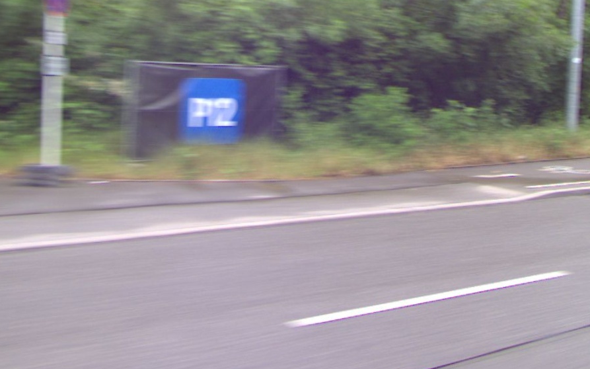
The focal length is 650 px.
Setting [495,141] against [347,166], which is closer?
[347,166]

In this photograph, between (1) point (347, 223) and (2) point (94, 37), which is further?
(2) point (94, 37)

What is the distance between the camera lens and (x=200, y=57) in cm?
1358

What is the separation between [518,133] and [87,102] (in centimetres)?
1047

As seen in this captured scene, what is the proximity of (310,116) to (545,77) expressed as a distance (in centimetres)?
1053

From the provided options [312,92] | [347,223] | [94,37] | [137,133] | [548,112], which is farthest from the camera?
[548,112]

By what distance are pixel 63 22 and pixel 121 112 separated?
83.9 inches

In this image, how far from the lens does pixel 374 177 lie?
1205cm

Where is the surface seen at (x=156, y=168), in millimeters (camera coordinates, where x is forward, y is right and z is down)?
(11347, -2449, -259)

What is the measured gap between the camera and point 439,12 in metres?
16.3

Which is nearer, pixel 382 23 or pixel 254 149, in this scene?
pixel 254 149

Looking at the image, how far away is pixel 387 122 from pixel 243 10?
3813 millimetres

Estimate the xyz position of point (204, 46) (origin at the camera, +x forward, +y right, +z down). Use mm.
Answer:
(13174, -1875, -2726)

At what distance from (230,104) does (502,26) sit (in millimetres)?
6982

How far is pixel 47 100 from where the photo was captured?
12.5 m

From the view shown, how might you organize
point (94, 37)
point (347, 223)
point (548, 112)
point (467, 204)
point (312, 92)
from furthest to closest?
point (548, 112) → point (312, 92) → point (94, 37) → point (467, 204) → point (347, 223)

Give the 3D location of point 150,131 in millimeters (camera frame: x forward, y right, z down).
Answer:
(12133, -2739, -958)

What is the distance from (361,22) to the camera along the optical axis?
14.3 meters

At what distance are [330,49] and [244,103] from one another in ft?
8.70

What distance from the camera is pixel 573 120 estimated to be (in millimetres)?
21148

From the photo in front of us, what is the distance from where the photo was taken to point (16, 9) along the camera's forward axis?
39.1 ft

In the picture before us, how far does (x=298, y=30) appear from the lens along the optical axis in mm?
15176

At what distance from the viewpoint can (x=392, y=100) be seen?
565 inches
